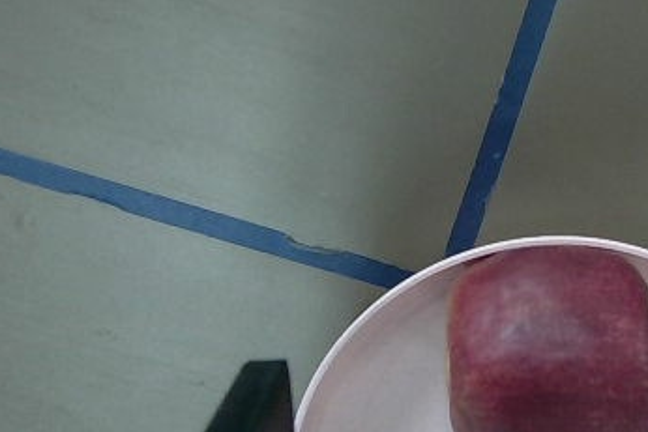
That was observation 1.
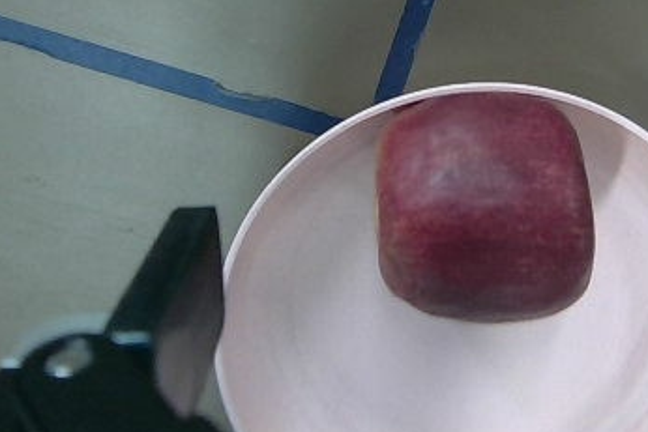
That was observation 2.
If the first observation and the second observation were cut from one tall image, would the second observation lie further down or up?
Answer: down
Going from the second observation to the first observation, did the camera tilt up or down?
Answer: up
